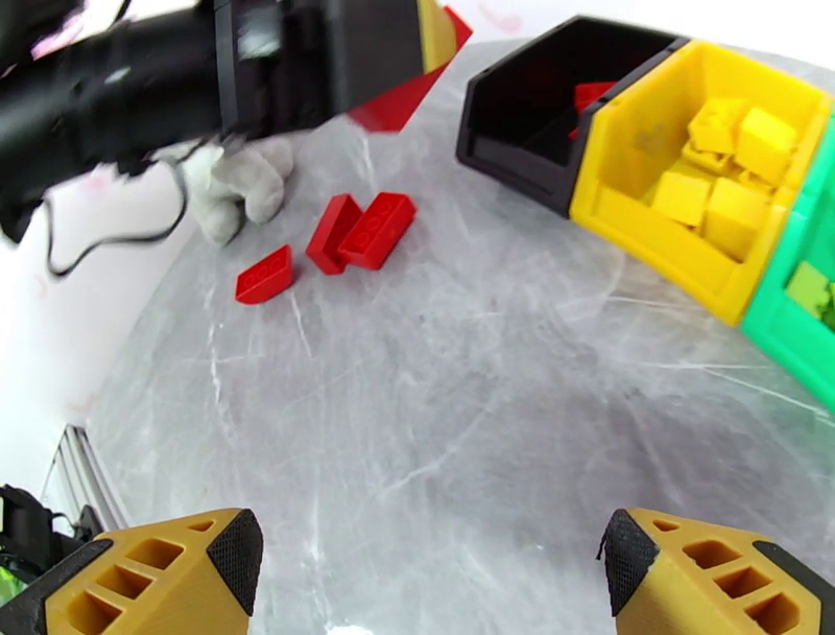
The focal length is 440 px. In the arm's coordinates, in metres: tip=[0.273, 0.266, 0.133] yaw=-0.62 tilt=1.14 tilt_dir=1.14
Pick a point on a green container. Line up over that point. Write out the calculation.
Green container: at (798, 340)
Going straight down, the gripper lands at: (538, 562)
Error right in the image ≈ 0.145 m
Error up in the image ≈ 0.062 m
Image right, in the arm's axes = (cos(yaw), sin(yaw)) = (cos(-0.62), sin(-0.62)) = (0.814, -0.581)
Image up, in the arm's axes = (-sin(yaw), cos(yaw)) = (0.581, 0.814)
Move = error right × image right + error up × image up = 0.145 × (0.814, -0.581) + 0.062 × (0.581, 0.814) = (0.154, -0.034) m
New position = tip + move = (0.273, 0.266) + (0.154, -0.034) = (0.427, 0.232) m
Length of the move = √(0.154² + (-0.034)²) = 0.158 m
Lined up already (within 0.02 m)? 0.158 ≥ 0.02, so no
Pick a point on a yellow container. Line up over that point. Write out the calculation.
Yellow container: at (639, 137)
Going straight down, the gripper lands at: (538, 562)
Error right in the image ≈ 0.111 m
Error up in the image ≈ 0.212 m
Image right, in the arm's axes = (cos(yaw), sin(yaw)) = (cos(-0.62), sin(-0.62)) = (0.814, -0.581)
Image up, in the arm's axes = (-sin(yaw), cos(yaw)) = (0.581, 0.814)
Move = error right × image right + error up × image up = 0.111 × (0.814, -0.581) + 0.212 × (0.581, 0.814) = (0.214, 0.108) m
New position = tip + move = (0.273, 0.266) + (0.214, 0.108) = (0.487, 0.374) m
Length of the move = √(0.214² + 0.108²) = 0.240 m
Lined up already (within 0.02 m)? 0.240 ≥ 0.02, so no
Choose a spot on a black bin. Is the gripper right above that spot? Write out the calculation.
Black bin: at (520, 117)
Going straight down, the gripper lands at: (538, 562)
Error right in the image ≈ 0.043 m (measured in the arm's xy plane; from this camera angle, the point appears left of the landing spot)
Error up in the image ≈ 0.310 m
Image right, in the arm's axes = (cos(yaw), sin(yaw)) = (cos(-0.62), sin(-0.62)) = (0.814, -0.581)
Image up, in the arm's axes = (-sin(yaw), cos(yaw)) = (0.581, 0.814)
Move = error right × image right + error up × image up = 0.043 × (0.814, -0.581) + 0.310 × (0.581, 0.814) = (0.215, 0.227) m
New position = tip + move = (0.273, 0.266) + (0.215, 0.227) = (0.488, 0.493) m
Length of the move = √(0.215² + 0.227²) = 0.313 m
Lined up (within 0.02 m)? 0.313 ≥ 0.02, so no
